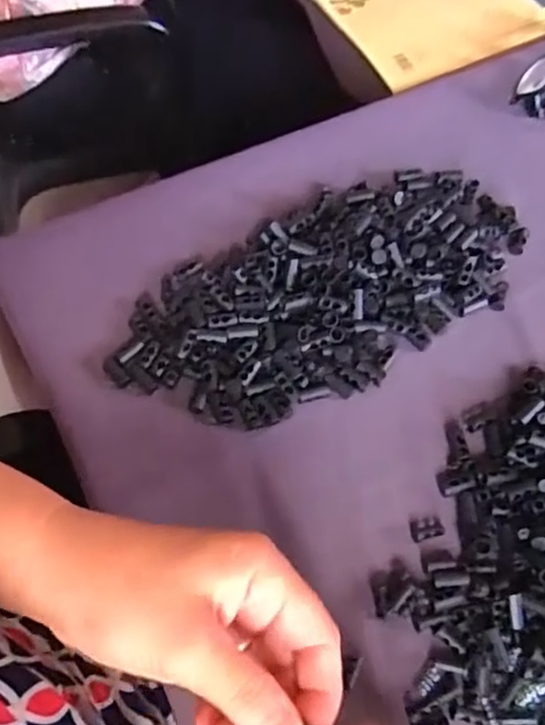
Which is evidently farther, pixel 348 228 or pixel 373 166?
pixel 373 166

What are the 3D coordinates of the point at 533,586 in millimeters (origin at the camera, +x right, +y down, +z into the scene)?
(129, 112, 323)

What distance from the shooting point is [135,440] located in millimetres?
370

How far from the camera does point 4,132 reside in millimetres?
757

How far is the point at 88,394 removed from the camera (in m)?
0.375

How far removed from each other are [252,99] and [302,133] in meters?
0.312

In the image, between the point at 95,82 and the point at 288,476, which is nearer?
the point at 288,476

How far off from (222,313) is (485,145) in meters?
0.256

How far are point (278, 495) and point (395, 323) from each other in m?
0.128

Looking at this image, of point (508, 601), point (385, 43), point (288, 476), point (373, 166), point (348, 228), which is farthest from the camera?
point (385, 43)

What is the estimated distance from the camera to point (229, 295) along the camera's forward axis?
0.392 meters

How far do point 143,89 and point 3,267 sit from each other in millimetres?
397

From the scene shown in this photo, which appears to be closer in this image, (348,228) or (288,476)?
(288,476)

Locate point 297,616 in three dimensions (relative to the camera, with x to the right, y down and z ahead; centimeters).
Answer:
(0.9, 9.9, 24.6)

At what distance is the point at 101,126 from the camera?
0.758 meters

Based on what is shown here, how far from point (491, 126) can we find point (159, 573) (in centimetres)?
43.4

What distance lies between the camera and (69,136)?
0.764m

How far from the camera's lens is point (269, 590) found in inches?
9.52

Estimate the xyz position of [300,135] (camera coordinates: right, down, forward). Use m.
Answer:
(0.019, -0.163, 0.483)

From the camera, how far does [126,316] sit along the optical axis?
0.393 metres

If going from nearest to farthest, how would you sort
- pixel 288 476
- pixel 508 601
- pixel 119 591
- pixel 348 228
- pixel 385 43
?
1. pixel 119 591
2. pixel 508 601
3. pixel 288 476
4. pixel 348 228
5. pixel 385 43

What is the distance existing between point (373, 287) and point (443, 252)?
2.19 inches

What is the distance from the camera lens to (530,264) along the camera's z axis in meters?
0.446
